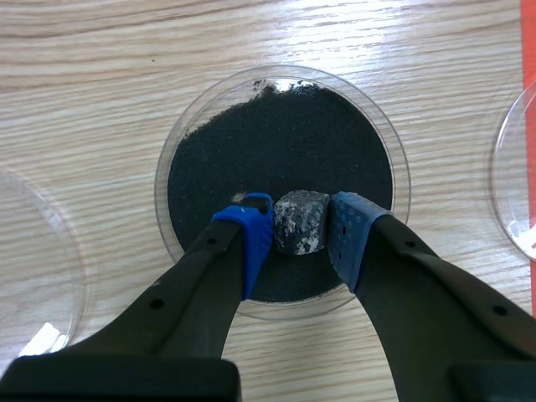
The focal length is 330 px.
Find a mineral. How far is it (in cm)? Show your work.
Pixel: (296, 217)
Edge pixels: (274, 220), (325, 224)
Apparent size = sqrt((325 - 274)^2 + (224 - 220)^2) = 51 px
Actual size ≈ 2.2 cm
Depth = focal length * actual size / apparent size = 330 * 2.2 / 51 = 14.2 cm
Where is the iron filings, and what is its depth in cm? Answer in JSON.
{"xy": [275, 142], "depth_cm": 12.9}
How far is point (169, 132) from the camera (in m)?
0.128
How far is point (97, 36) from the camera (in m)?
0.123
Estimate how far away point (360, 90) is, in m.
0.131
